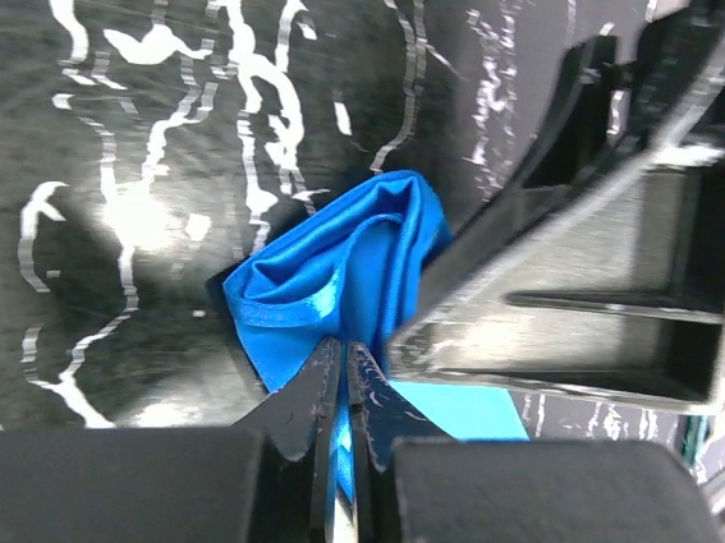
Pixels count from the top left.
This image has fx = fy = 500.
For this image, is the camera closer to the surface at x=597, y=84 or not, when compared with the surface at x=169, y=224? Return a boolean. False
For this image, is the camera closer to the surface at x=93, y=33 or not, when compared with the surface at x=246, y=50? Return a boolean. True
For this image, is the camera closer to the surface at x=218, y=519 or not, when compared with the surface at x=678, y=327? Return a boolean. True
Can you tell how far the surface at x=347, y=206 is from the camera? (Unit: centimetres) Around 16.3 cm
